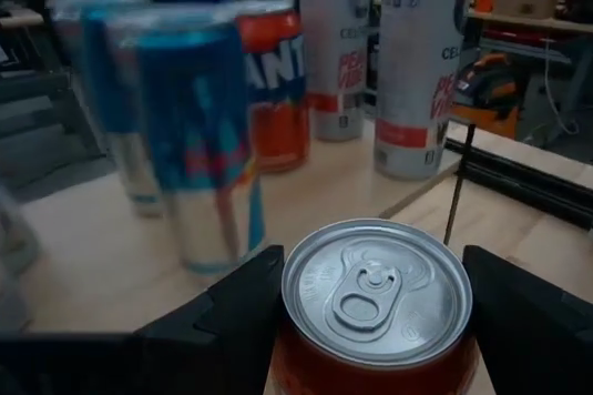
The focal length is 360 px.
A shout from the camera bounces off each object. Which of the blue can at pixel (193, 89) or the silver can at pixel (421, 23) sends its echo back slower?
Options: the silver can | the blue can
the silver can
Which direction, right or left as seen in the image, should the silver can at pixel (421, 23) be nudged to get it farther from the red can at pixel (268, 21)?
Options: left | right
right
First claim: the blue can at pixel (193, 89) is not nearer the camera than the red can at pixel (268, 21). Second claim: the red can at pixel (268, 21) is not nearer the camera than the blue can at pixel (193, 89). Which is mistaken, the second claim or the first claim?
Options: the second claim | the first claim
the first claim
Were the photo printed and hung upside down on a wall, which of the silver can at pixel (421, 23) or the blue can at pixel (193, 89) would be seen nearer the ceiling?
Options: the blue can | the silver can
the blue can
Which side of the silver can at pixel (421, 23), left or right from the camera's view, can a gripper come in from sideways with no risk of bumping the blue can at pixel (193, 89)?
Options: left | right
right
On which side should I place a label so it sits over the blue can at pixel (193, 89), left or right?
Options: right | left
left
